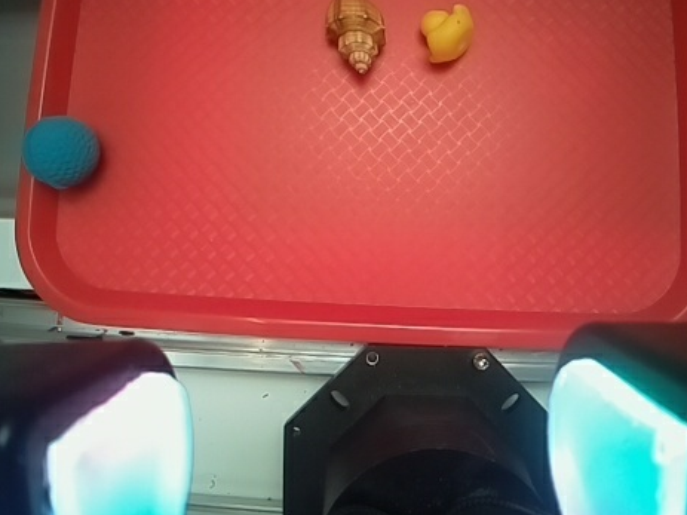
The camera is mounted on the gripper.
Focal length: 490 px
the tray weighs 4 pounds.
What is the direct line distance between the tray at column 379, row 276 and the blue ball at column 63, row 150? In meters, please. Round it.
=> 0.21
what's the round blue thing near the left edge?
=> a textured ball
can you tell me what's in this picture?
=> a red tray with a few small objects on it, seen from above with dark gripper parts along the bottom edge.
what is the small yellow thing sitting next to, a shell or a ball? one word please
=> shell
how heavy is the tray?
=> 4 pounds
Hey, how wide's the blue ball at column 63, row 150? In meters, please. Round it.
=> 0.05
